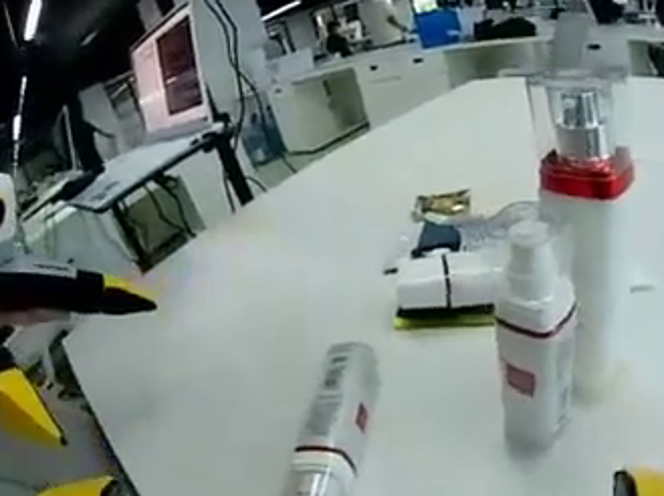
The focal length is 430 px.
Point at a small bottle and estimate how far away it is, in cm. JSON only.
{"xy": [535, 303], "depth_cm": 14.9}
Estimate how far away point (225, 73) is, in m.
3.803
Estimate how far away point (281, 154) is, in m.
3.875
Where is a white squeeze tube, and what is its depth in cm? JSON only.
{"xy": [323, 464], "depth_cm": 19.9}
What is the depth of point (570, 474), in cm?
18.0
